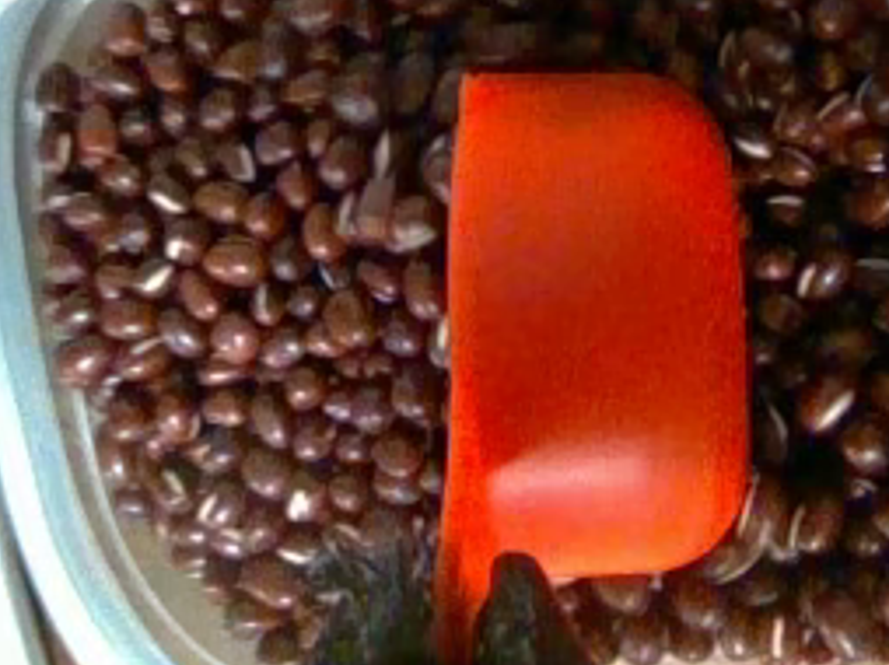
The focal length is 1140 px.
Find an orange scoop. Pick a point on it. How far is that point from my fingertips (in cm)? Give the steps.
Where the fingertips would meet: pixel (467, 606), depth ≈ 9.5 cm
Orange scoop: pixel (600, 421), depth ≈ 10.8 cm
Forward = object depth - fingertip depth = 10.8 - 9.5 = 1.3 cm
Right of the fingertips ≈ 1.3 cm
Down from the fingertips ≈ -1.3 cm
Straight-line distance = √(forward² + right² + down²) = √(1.3² + 1.3² + (-1.3)²) = 2.3 cm
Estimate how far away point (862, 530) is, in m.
0.13
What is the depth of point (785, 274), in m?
0.13
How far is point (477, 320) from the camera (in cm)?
10.9
